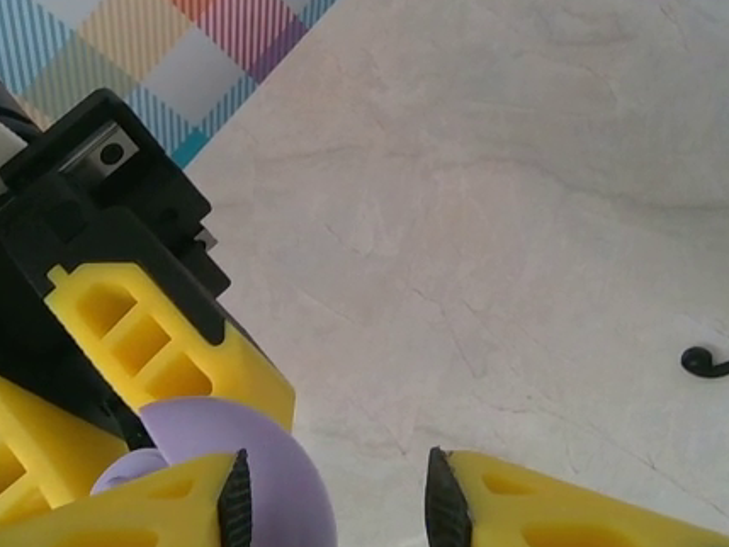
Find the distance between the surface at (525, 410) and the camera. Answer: The camera is 40.7 centimetres from the surface at (525, 410).
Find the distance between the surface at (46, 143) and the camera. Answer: The camera is 15.5 centimetres from the surface at (46, 143).
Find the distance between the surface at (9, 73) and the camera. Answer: The camera is 62.4 centimetres from the surface at (9, 73).
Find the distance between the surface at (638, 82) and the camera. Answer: The camera is 45.8 centimetres from the surface at (638, 82).
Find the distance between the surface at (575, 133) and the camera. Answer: The camera is 46.8 centimetres from the surface at (575, 133).
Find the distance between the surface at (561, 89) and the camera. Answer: The camera is 49.0 centimetres from the surface at (561, 89).
